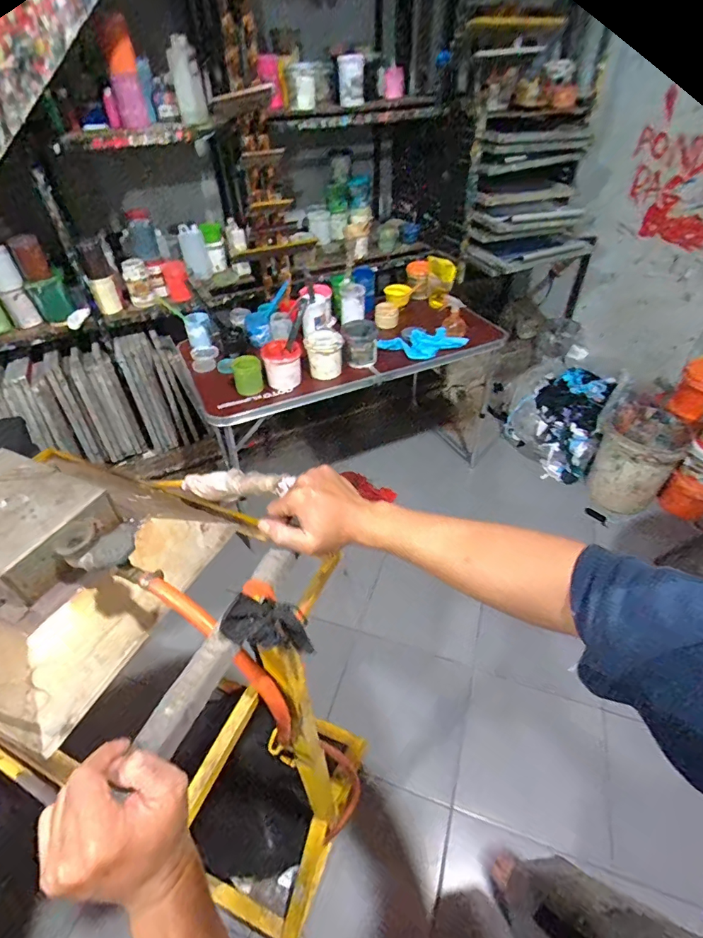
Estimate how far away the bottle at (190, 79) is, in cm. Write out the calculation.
Opposite edges: (175, 33), (199, 126)
Real span ≈ 30.5 cm
Span in pixels = √((199 - 175)² + (126 - 33)²) = 96 px
Focal length ≈ 450 px
Depth = focal length · real span / span in pixels = 450 · 30.5 / 96 = 143.0 cm
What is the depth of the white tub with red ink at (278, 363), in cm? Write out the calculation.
Opposite edges: (281, 339), (281, 394)
Real span ≈ 18.2 cm
Span in pixels = 394 - 339 = 55 px
Depth = focal length · real span / span in pixels = 450 · 18.2 / 55 = 148.9 cm
